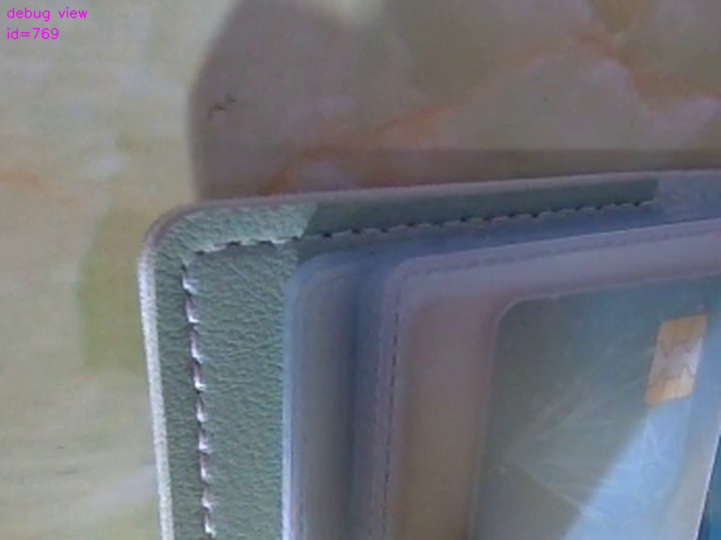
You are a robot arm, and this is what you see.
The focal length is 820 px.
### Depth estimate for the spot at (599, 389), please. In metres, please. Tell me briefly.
Its depth is about 0.090 metres.

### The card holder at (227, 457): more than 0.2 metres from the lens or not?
no

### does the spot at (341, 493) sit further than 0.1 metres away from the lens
no

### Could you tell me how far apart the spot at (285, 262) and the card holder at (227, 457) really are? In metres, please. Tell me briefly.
Around 0.020 metres, point to point.

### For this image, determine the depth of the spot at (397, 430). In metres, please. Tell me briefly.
Looks like 0.080 metres.

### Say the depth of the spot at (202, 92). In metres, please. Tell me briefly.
0.073 metres, roughly.

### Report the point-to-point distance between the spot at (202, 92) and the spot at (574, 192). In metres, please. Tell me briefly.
My estimate is 0.042 metres.

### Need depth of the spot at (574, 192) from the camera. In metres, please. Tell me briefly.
Somewhere near 0.091 metres.

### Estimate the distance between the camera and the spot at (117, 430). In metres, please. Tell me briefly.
0.078 metres.

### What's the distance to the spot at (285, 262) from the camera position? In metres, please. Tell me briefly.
About 0.076 metres.

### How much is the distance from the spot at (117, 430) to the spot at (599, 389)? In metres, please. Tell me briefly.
Best guess: 0.051 metres.

